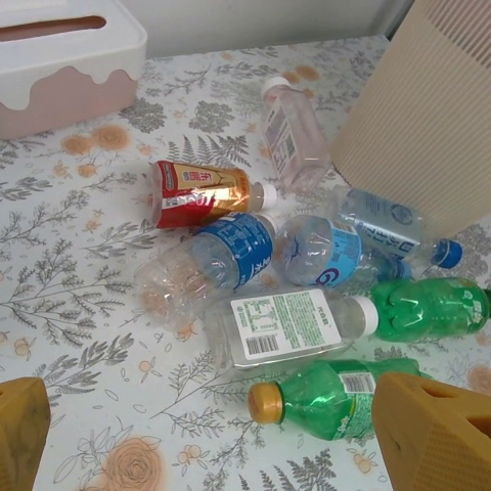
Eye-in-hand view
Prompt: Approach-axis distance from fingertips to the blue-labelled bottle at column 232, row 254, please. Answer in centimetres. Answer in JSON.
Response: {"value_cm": 24.2}

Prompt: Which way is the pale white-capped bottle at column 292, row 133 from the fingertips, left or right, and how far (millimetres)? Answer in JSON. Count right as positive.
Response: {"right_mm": 95}

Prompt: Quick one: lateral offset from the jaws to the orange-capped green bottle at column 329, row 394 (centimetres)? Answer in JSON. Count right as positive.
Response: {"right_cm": 9.4}

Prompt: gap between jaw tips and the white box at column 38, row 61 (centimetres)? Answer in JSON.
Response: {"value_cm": 38.0}

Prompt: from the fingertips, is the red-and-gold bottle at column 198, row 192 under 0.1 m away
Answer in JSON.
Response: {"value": false}

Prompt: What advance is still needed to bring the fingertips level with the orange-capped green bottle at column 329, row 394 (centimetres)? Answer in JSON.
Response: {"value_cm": 16.0}

